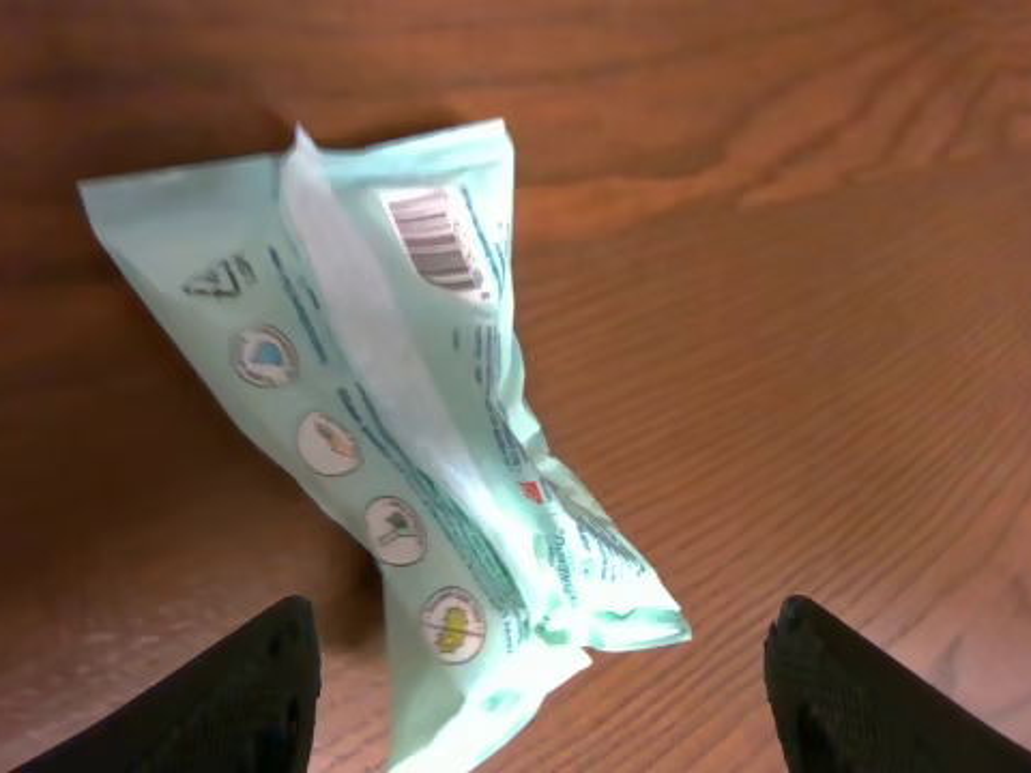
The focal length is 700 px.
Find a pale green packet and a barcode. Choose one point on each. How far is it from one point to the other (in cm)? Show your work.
Pale green packet: at (310, 258), depth ~ 12.4 cm
Barcode: at (419, 211), depth ~ 14.0 cm
Difference in the image plane ~ 2.1 cm
Depth difference = 14.0 - 12.4 = 1.6 cm
Total distance = sqrt(difference in the image plane**2 + depth difference**2) = sqrt(2.1**2 + 1.6**2) = 2.6 cm
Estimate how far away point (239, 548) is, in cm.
13.8
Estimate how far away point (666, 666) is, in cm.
18.9
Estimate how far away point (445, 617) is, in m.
0.120
